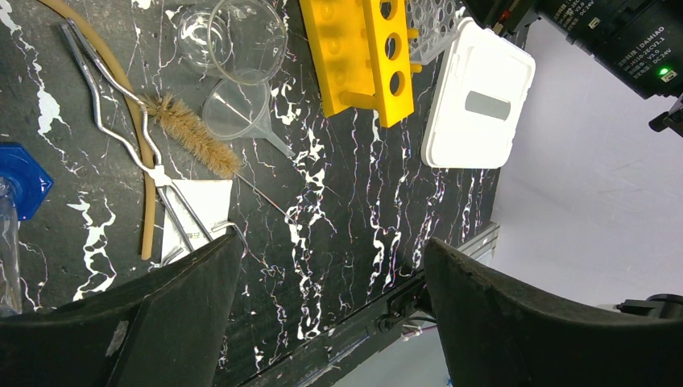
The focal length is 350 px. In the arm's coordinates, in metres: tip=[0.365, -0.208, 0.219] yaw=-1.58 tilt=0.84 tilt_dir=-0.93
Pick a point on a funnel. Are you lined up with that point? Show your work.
Funnel: at (235, 113)
Spot straight below the gripper: (171, 146)
Error right in the image: about 0.060 m
Error up in the image: about 0.020 m
Image right, in the arm's axes = (cos(yaw), sin(yaw)) = (cos(-1.58), sin(-1.58)) = (-0.009, -1.000)
Image up, in the arm's axes = (-sin(yaw), cos(yaw)) = (1.000, -0.009)
Move = error right * image right + error up * image up = 0.060 * (-0.009, -1.000) + 0.020 * (1.000, -0.009) = (0.019, -0.060) m
Goal = tip + move = (0.365, -0.208) + (0.019, -0.060) = (0.384, -0.268) m
Length of the move = sqrt(0.019^2 + (-0.060)^2) = 0.063 m
Lined up (within 0.02 m)? 0.063 >= 0.02, so no
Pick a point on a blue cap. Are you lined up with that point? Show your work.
Blue cap: at (22, 171)
Spot straight below the gripper: (171, 146)
Error right in the image: about -0.095 m
Error up in the image: about 0.001 m
Image right, in the arm's axes = (cos(yaw), sin(yaw)) = (cos(-1.58), sin(-1.58)) = (-0.009, -1.000)
Image up, in the arm's axes = (-sin(yaw), cos(yaw)) = (1.000, -0.009)
Move = error right * image right + error up * image up = -0.095 * (-0.009, -1.000) + 0.001 * (1.000, -0.009) = (0.002, 0.095) m
Goal = tip + move = (0.365, -0.208) + (0.002, 0.095) = (0.367, -0.113) m
Length of the move = sqrt(0.002^2 + 0.095^2) = 0.095 m
Lined up (within 0.02 m)? 0.095 >= 0.02, so no
